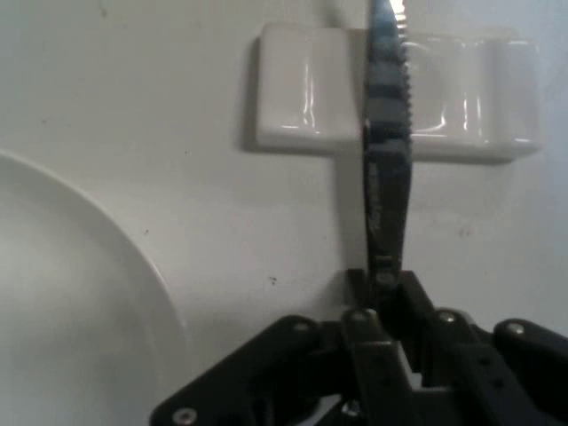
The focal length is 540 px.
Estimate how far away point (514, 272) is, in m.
0.203
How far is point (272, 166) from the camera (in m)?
0.198
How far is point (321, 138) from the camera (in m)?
0.187
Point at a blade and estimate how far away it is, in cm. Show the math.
Pixel: (387, 163)
Endpoints: (364, 145), (410, 144)
Size in pixels = sqrt((410 - 364)**2 + (145 - 144)**2) = 46 px
Physical size ~ 1.5 cm
Depth = focal length * physical size / size in pixels = 540 * 1.5 / 46 = 17.6 cm
